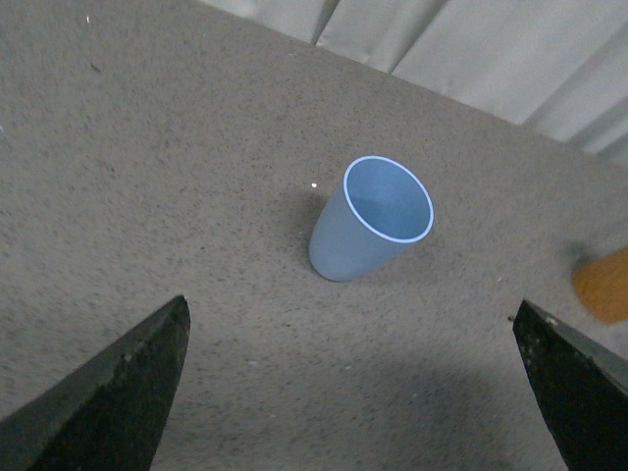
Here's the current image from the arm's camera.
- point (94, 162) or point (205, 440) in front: point (205, 440)
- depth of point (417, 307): 388 millimetres
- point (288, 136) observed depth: 438 millimetres
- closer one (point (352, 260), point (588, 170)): point (352, 260)
